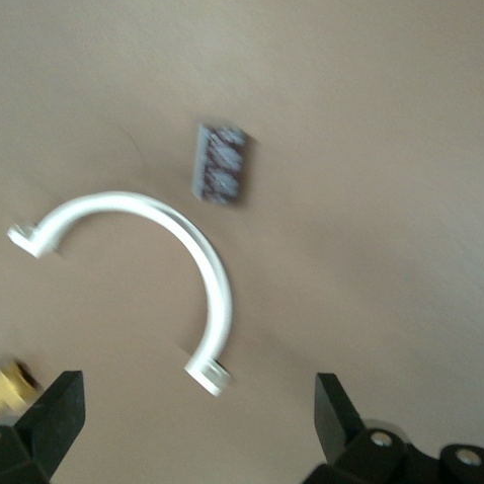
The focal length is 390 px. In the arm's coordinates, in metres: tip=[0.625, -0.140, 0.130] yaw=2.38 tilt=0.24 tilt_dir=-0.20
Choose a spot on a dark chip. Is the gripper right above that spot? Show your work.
Dark chip: at (223, 163)
Where the gripper would land: (246, 290)
Error right in the image ≈ -0.011 m
Error up in the image ≈ 0.094 m
Image right, in the arm's axes = (cos(yaw), sin(yaw)) = (cos(2.38), sin(2.38)) = (-0.724, 0.690)
Image up, in the arm's axes = (-sin(yaw), cos(yaw)) = (-0.690, -0.724)
Move = error right × image right + error up × image up = -0.011 × (-0.724, 0.690) + 0.094 × (-0.690, -0.724) = (-0.057, -0.076) m
New position = tip + move = (0.625, -0.140) + (-0.057, -0.076) = (0.568, -0.216) m
Distance to move = √((-0.057)² + (-0.076)²) = 0.095 m
Lined up (within 0.02 m)? 0.095 ≥ 0.02, so no
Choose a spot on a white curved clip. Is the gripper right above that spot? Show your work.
White curved clip: at (191, 238)
Where the gripper would land: (246, 290)
Error right in the image ≈ -0.034 m
Error up in the image ≈ 0.043 m
Image right, in the arm's axes = (cos(yaw), sin(yaw)) = (cos(2.38), sin(2.38)) = (-0.724, 0.690)
Image up, in the arm's axes = (-sin(yaw), cos(yaw)) = (-0.690, -0.724)
Move = error right × image right + error up × image up = -0.034 × (-0.724, 0.690) + 0.043 × (-0.690, -0.724) = (-0.005, -0.055) m
New position = tip + move = (0.625, -0.140) + (-0.005, -0.055) = (0.620, -0.195) m
Distance to move = √((-0.005)² + (-0.055)²) = 0.055 m
Lined up (within 0.02 m)? 0.055 ≥ 0.02, so no
